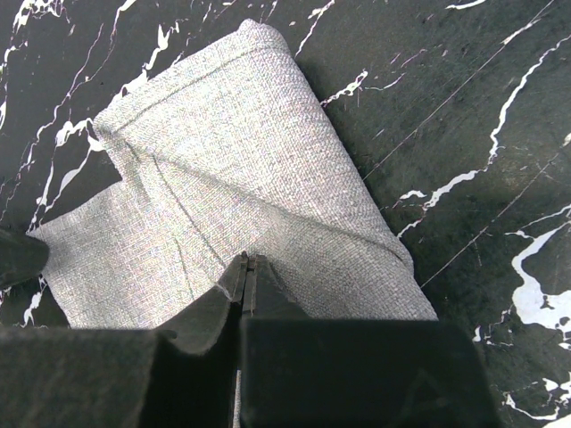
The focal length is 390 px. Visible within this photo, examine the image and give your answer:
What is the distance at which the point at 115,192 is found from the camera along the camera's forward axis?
0.605 ft

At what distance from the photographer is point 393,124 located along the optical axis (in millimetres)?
132

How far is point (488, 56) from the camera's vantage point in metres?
0.12

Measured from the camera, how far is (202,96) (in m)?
0.14

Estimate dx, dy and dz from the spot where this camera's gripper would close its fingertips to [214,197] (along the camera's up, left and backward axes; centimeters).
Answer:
(2.6, 1.3, -0.3)

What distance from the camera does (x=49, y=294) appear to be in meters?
0.24

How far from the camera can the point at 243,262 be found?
5.22 inches

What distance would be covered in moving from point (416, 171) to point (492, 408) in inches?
4.14

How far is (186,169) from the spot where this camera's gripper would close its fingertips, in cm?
4.5

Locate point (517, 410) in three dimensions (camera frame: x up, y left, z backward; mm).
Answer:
(-56, -67, -112)

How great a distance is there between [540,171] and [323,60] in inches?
3.19

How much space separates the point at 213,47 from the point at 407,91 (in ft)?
0.23

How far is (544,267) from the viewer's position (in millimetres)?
110

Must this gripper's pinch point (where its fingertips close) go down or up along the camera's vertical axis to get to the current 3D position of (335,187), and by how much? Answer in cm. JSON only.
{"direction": "up", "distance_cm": 2.8}

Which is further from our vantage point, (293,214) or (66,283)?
(66,283)

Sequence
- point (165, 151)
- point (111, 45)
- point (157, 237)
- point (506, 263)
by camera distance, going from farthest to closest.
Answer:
point (111, 45) → point (157, 237) → point (165, 151) → point (506, 263)

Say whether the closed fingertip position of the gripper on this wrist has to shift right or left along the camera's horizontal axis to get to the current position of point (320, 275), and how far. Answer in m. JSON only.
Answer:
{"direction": "right", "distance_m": 0.026}

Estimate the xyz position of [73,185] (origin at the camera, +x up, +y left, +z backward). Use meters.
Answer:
(0.017, 0.128, -0.227)

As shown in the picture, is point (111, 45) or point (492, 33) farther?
point (111, 45)

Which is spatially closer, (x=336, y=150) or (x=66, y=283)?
(x=336, y=150)

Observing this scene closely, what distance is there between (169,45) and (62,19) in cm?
10.5

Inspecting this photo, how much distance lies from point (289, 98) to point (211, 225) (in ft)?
0.19

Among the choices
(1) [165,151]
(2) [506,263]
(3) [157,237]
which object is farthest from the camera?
(3) [157,237]

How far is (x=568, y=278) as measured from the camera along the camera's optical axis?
10.7 centimetres

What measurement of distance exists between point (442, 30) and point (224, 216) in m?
0.10

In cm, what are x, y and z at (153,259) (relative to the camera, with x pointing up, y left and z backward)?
(-2.1, 6.1, -17.7)

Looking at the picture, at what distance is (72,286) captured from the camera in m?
0.21
